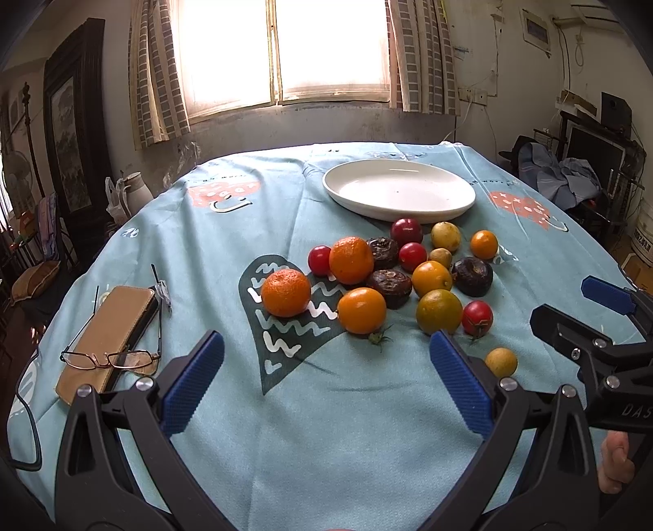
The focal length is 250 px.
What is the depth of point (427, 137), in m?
1.125
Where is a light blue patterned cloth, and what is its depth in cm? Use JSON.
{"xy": [357, 438], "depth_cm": 12.9}
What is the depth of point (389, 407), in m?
0.145
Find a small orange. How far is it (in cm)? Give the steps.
Position in the image: (361, 306)
Edge pixels: (337, 311), (385, 311)
Span in pixels = 385 - 337 = 48 px
Actual span ≈ 3.8 cm
Depth = focal length · actual span / span in pixels = 250 · 3.8 / 48 = 19.8 cm
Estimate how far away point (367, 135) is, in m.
1.142
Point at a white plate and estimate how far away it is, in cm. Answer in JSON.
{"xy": [379, 188], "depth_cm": 42.7}
